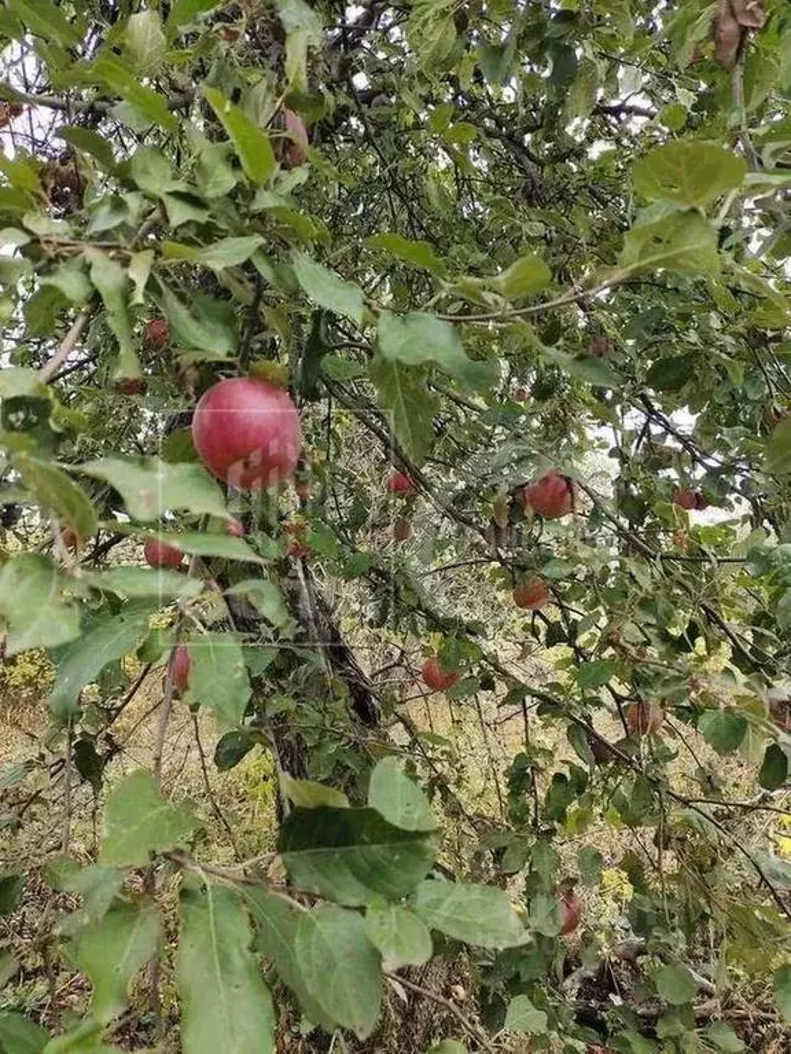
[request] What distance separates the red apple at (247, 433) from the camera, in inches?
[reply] 32.1in
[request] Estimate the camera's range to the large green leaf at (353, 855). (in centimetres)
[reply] 67.3cm
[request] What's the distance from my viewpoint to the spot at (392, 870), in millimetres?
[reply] 665mm
